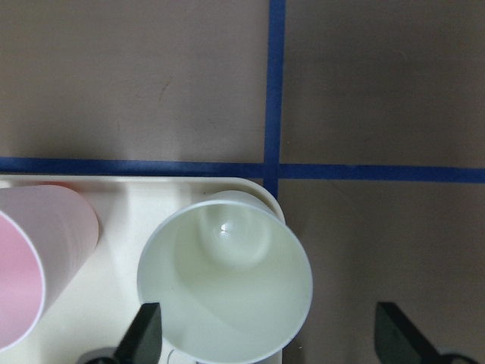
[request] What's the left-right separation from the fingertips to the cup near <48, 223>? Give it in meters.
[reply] 0.110 meters left.
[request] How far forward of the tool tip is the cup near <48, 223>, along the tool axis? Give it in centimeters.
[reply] Approximately 1.7 centimeters.
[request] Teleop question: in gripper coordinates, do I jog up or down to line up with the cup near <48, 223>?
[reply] Up.
